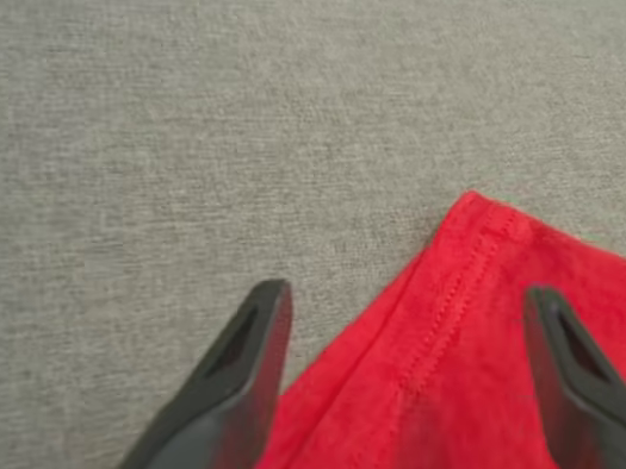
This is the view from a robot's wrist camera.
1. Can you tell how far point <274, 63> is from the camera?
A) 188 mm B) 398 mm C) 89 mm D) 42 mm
A
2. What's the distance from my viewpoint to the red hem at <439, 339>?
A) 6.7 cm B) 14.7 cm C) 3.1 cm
B
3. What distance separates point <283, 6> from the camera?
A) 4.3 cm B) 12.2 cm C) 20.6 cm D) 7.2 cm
C
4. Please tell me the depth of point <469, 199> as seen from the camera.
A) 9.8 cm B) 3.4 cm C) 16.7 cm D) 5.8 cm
C
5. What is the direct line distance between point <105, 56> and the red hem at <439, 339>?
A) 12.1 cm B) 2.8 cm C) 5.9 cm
A
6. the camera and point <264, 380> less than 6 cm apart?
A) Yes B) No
B
